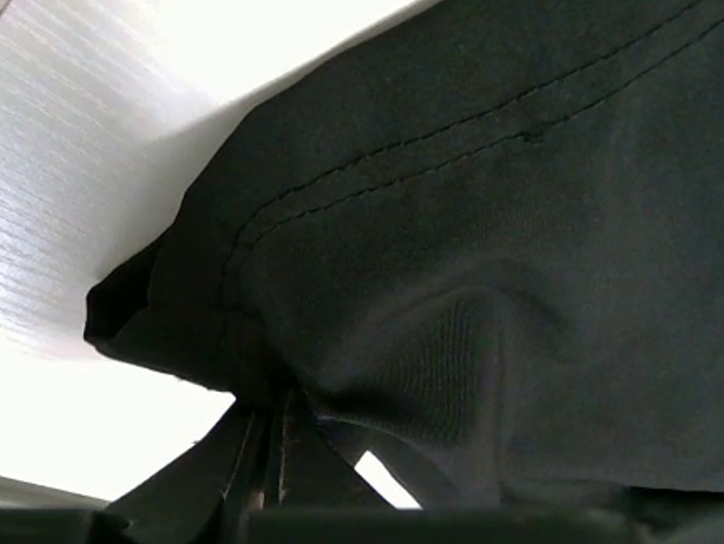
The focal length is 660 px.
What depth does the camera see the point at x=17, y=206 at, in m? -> 0.110 metres
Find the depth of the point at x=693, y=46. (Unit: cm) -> 10.5 centimetres
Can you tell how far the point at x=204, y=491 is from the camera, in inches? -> 3.2 inches
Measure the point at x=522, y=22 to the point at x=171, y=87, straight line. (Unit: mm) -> 52 millimetres
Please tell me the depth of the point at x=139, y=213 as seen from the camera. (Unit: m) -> 0.116 metres
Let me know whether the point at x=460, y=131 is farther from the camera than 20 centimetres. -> No
